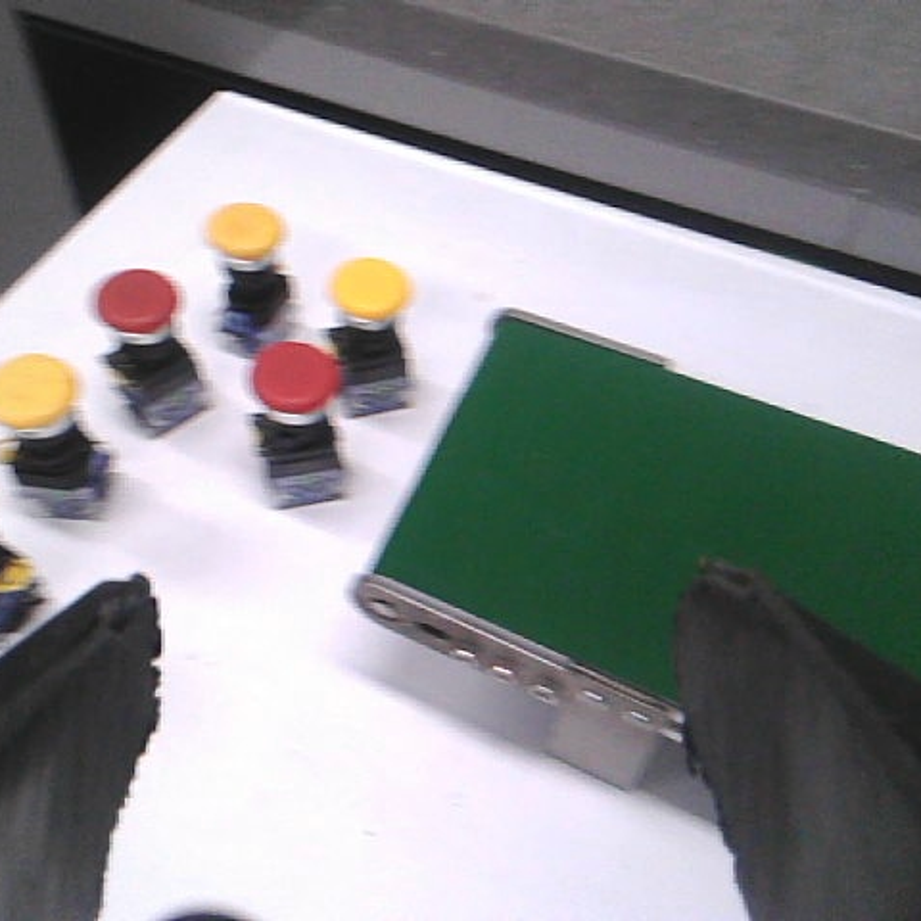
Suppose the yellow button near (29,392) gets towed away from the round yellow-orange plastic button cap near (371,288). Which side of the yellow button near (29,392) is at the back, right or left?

right

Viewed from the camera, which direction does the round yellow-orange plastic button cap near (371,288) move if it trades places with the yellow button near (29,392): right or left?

left

